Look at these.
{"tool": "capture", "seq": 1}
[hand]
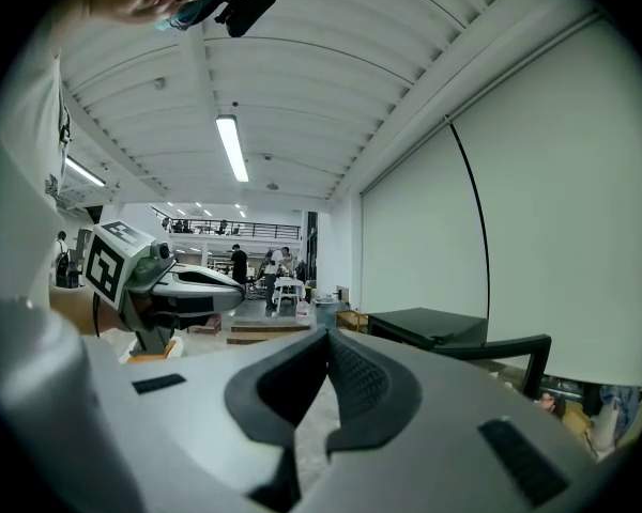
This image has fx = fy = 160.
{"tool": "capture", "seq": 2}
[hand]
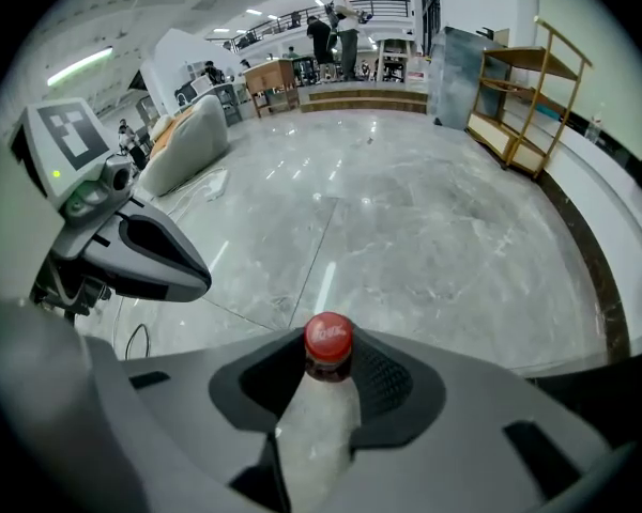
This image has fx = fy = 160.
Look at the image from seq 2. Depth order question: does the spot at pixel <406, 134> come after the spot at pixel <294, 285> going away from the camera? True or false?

true

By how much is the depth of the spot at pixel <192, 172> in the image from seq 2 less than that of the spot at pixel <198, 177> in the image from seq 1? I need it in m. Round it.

1.8

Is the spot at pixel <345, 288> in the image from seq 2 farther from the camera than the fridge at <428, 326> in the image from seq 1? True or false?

false

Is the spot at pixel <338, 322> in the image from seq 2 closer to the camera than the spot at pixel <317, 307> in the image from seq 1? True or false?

true

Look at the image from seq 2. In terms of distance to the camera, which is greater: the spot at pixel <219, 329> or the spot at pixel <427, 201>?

spot at pixel <427, 201>

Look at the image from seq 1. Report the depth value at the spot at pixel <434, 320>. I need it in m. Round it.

0.5

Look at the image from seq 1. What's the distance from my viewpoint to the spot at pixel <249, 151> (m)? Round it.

2.1

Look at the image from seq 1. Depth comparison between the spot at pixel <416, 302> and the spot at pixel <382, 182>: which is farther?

spot at pixel <382, 182>

